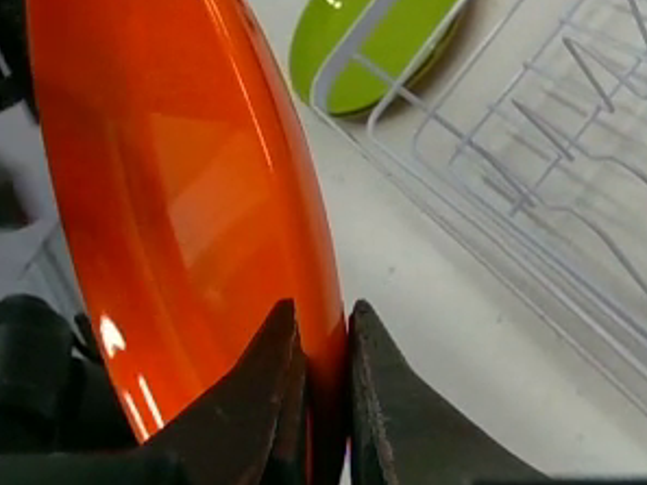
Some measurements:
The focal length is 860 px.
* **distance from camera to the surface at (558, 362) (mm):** 408
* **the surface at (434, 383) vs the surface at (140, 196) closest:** surface at (140, 196)
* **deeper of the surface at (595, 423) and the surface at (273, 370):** surface at (595, 423)
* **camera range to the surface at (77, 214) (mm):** 234
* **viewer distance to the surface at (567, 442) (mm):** 388
